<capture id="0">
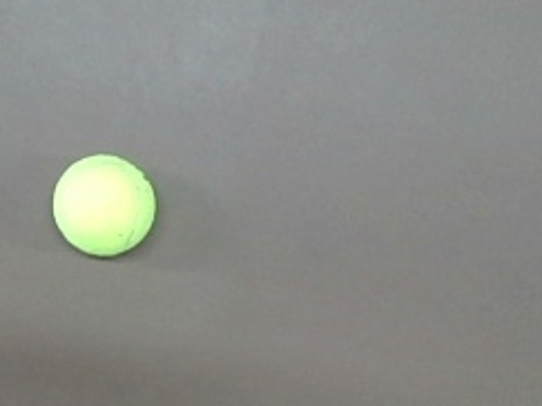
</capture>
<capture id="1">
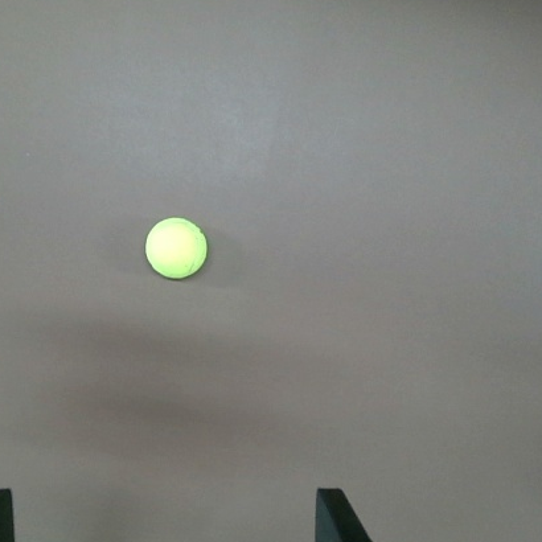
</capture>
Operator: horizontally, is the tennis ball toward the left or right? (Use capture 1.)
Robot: left
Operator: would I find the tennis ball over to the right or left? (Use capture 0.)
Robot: left
